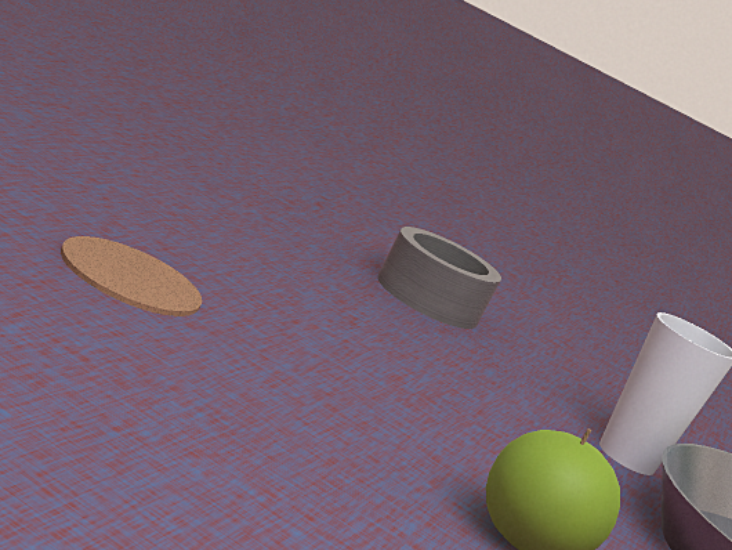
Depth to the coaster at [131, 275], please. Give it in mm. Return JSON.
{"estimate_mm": 970}
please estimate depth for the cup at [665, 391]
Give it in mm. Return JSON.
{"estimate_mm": 1074}
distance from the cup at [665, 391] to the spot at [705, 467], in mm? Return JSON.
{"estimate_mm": 65}
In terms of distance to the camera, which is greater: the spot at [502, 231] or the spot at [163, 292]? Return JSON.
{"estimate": "spot at [502, 231]"}
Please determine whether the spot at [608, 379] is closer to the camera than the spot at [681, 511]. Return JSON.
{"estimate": false}
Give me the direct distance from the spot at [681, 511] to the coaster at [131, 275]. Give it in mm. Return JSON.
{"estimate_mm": 407}
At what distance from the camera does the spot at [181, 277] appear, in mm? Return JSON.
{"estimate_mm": 1015}
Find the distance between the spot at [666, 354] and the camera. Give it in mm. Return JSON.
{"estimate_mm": 1071}
